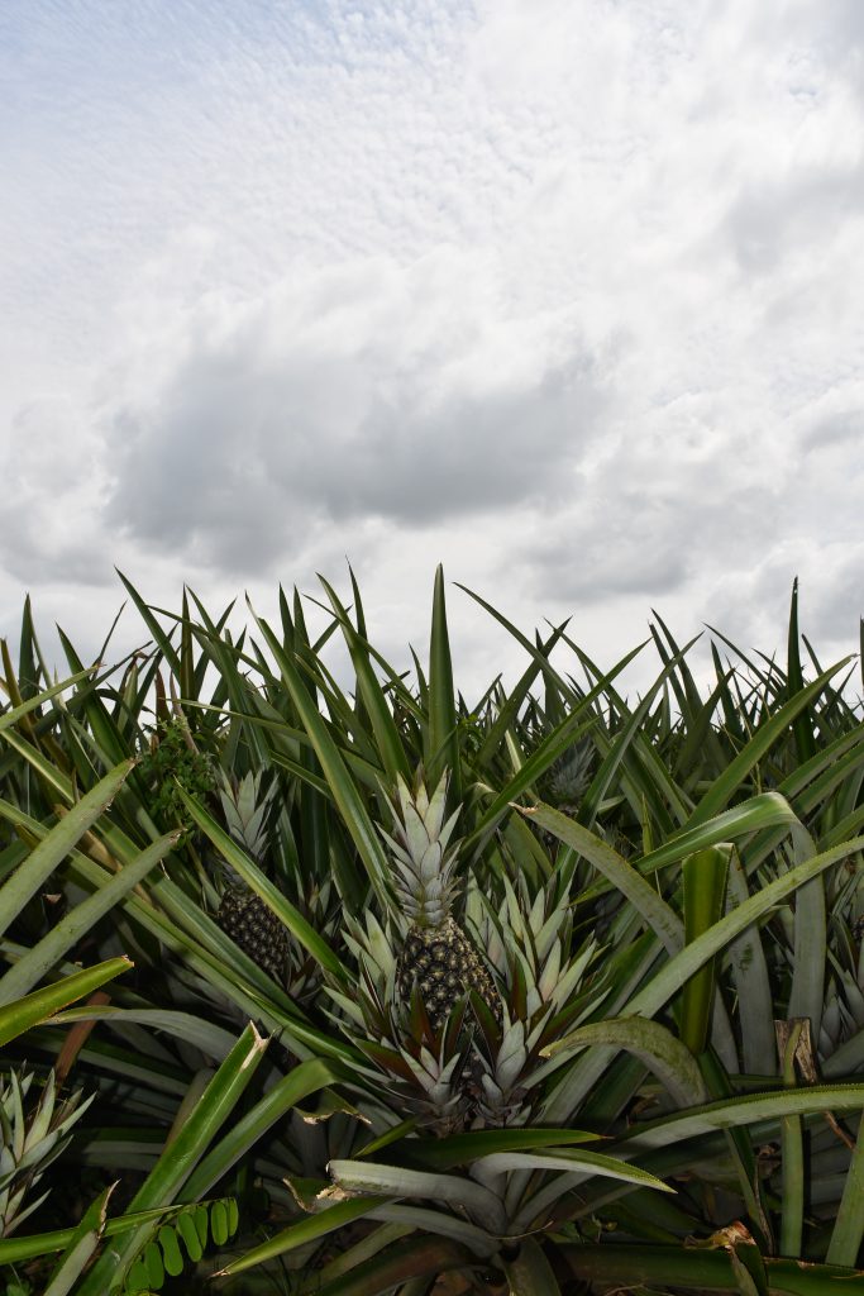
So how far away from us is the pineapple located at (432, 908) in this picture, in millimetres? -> 628
